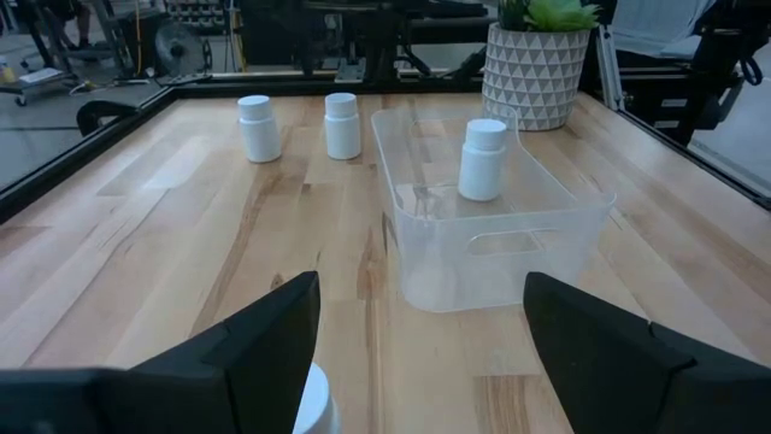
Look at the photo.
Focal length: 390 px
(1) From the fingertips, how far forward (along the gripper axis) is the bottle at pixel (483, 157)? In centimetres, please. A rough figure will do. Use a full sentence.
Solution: Moving straight along its axis, the tool tip reaches the level of the bottle at pixel (483, 157) after 28 cm.
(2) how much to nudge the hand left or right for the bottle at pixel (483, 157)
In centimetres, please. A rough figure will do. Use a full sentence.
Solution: The left/right displacement of the bottle at pixel (483, 157) relative to the tool tip is 8 cm right.
